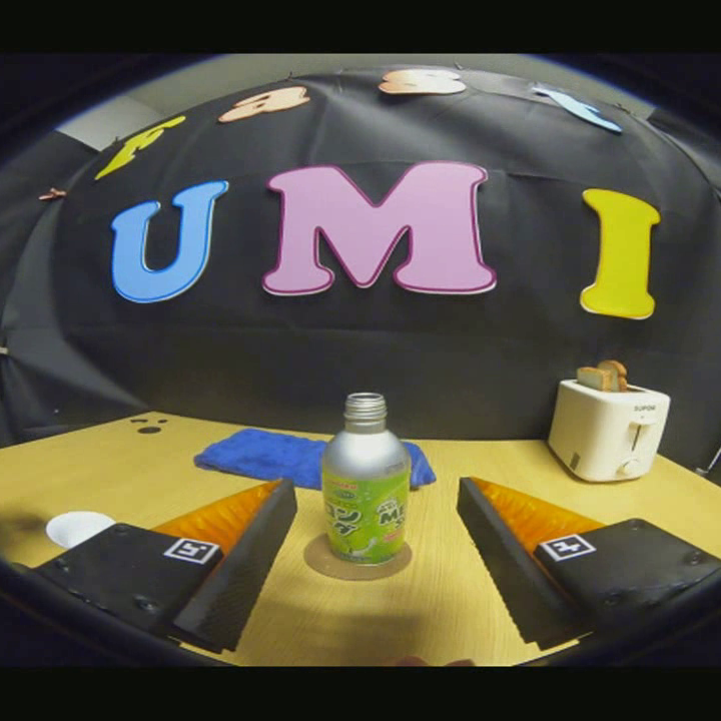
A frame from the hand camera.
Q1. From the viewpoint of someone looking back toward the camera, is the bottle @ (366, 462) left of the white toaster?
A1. No.

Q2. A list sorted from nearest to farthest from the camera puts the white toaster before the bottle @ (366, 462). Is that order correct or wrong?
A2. Wrong.

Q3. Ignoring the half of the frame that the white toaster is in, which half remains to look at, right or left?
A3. Left.

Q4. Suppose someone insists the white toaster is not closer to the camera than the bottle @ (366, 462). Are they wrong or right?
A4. Right.

